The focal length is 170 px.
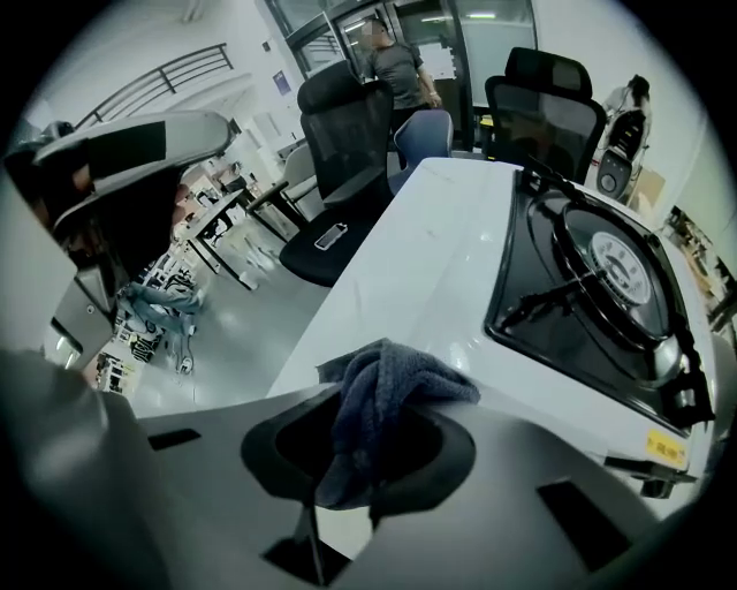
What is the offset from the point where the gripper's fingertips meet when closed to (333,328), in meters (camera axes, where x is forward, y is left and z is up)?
(0.088, 0.028, 0.019)

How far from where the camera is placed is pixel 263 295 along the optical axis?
4.907 feet

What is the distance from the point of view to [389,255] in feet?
0.751

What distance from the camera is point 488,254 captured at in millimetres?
185

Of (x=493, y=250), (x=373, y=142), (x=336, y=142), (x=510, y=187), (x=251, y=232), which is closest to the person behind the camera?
(x=493, y=250)

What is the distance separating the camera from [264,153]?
9.103ft

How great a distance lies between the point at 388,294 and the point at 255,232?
2125mm

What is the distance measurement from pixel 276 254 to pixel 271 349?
1.102m

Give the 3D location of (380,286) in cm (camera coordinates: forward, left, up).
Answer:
(20.7, -1.9, 1.5)

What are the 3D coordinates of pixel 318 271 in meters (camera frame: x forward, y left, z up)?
(0.710, 0.192, 0.116)

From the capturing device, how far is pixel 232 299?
165.5 centimetres

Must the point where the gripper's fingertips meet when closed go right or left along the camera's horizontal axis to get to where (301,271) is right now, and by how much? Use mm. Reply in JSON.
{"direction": "left", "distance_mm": 278}

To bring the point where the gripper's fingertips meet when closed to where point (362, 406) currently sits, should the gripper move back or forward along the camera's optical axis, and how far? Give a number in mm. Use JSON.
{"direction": "back", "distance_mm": 31}

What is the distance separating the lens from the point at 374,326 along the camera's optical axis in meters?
0.182

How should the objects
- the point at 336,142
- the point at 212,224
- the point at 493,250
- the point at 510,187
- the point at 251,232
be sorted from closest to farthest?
the point at 493,250, the point at 510,187, the point at 336,142, the point at 212,224, the point at 251,232

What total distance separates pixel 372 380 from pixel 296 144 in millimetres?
4233

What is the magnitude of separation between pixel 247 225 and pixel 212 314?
3.630 ft

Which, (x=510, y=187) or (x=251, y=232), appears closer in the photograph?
(x=510, y=187)

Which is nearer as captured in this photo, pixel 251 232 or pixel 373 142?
pixel 373 142

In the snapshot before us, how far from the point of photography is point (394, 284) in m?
0.203

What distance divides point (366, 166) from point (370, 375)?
0.837 m

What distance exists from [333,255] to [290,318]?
29.66 inches

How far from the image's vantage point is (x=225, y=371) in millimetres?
1198

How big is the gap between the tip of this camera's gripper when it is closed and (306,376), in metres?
0.091

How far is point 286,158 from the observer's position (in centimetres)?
285.2

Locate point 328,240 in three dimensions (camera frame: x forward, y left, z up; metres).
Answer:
(0.793, 0.168, 0.279)

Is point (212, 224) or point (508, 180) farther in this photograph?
point (212, 224)
